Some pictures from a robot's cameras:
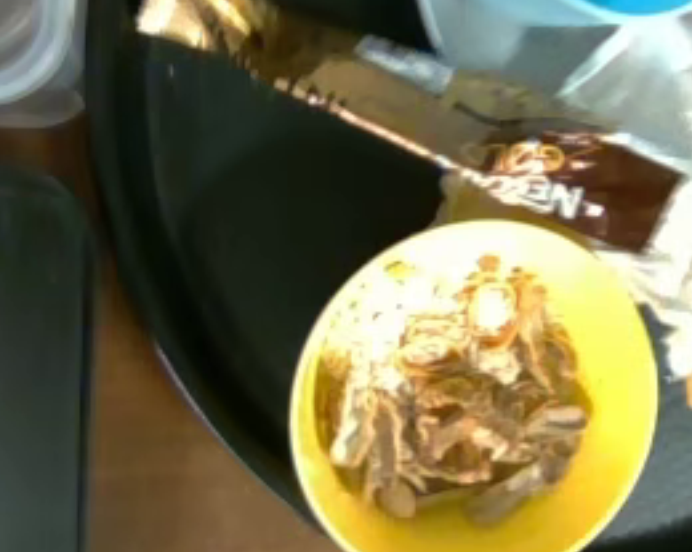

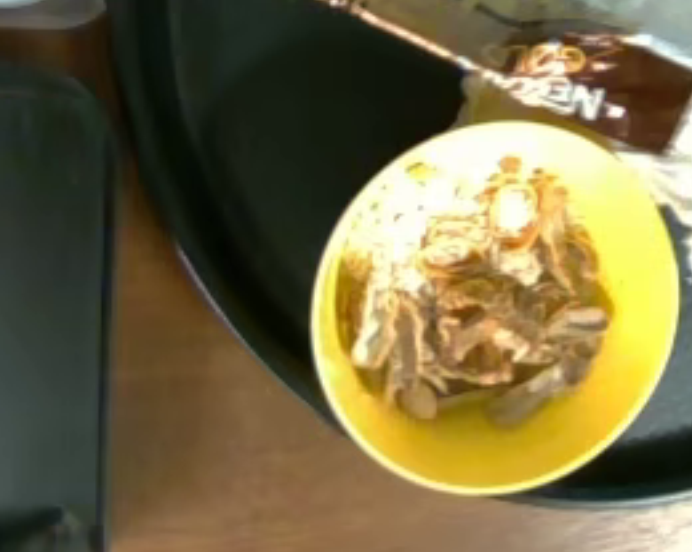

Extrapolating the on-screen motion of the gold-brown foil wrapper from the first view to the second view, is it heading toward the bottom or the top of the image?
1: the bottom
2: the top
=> 2
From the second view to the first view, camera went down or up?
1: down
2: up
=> 2
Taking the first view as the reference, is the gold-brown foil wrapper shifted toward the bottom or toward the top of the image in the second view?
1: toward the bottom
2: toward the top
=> 2
